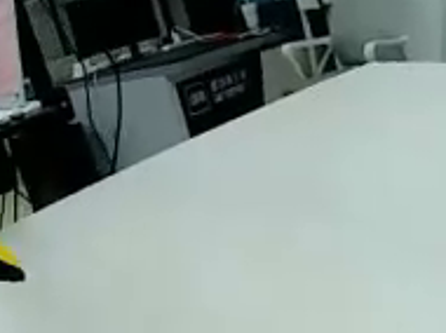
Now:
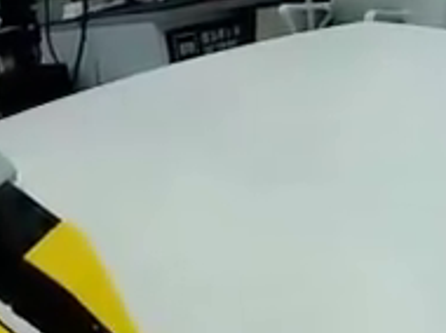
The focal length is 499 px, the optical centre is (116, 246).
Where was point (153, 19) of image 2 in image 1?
[163, 73]
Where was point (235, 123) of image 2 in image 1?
[277, 197]
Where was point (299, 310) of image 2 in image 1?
out of view
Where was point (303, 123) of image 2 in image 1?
[336, 192]
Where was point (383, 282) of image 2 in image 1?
out of view
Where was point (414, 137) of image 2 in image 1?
[430, 196]
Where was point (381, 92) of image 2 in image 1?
[397, 150]
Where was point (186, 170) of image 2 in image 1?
[247, 250]
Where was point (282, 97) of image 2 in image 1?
[312, 165]
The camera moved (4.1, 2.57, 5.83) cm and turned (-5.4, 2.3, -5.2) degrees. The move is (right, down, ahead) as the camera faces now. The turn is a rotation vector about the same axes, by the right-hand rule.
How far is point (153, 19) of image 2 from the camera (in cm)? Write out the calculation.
In image 1: (163, 73)
Lens distortion: too large to triangulate
Estimated depth: about 185.9 cm
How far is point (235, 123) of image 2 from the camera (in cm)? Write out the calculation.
In image 1: (277, 197)
Lens distortion: too large to triangulate
Estimated depth: about 38.4 cm
